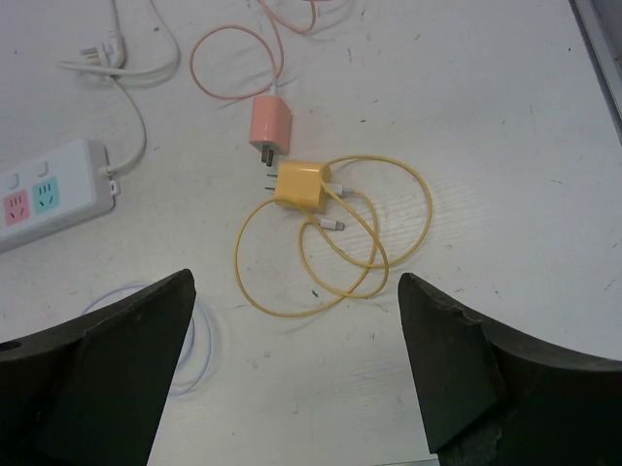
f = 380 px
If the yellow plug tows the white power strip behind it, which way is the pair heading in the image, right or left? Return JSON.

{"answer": "right"}

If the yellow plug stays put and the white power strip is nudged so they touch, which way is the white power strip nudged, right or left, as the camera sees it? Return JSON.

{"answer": "right"}

